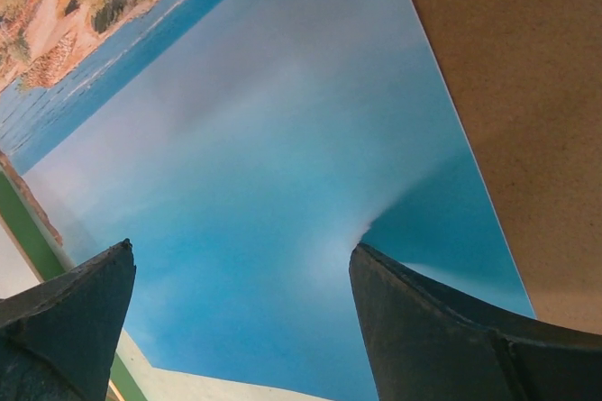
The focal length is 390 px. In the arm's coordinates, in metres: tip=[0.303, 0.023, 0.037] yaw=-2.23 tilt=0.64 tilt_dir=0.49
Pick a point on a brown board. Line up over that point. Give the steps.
Brown board: at (537, 123)
Spot straight below the gripper: (276, 213)
Offset right in the image ≈ 0.073 m
Offset up in the image ≈ 0.061 m
Image right, in the arm's axes = (cos(yaw), sin(yaw)) = (cos(-2.23), sin(-2.23)) = (-0.612, -0.790)
Image up, in the arm's axes = (-sin(yaw), cos(yaw)) = (0.790, -0.612)
Move = offset right × image right + offset up × image up = 0.073 × (-0.612, -0.790) + 0.061 × (0.790, -0.612) = (0.004, -0.095) m
New position = tip + move = (0.303, 0.023) + (0.004, -0.095) = (0.307, -0.072) m
Distance to move = √(0.004² + (-0.095)²) = 0.095 m
Lined up to begin with (within 0.02 m)? 0.095 ≥ 0.02, so no
